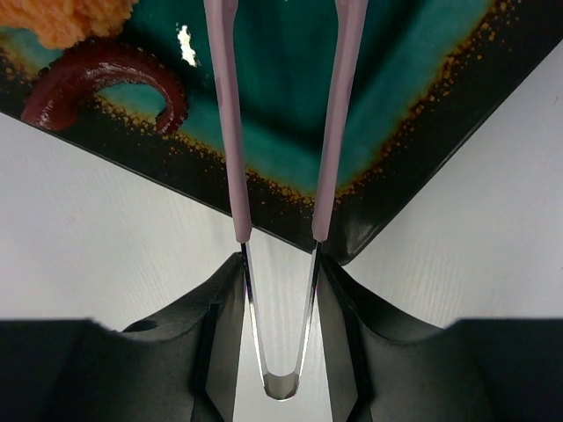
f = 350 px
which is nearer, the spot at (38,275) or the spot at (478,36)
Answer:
the spot at (478,36)
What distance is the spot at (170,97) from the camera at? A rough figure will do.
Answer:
137 millimetres
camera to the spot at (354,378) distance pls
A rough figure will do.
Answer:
71 millimetres
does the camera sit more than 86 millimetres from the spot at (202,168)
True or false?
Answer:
true
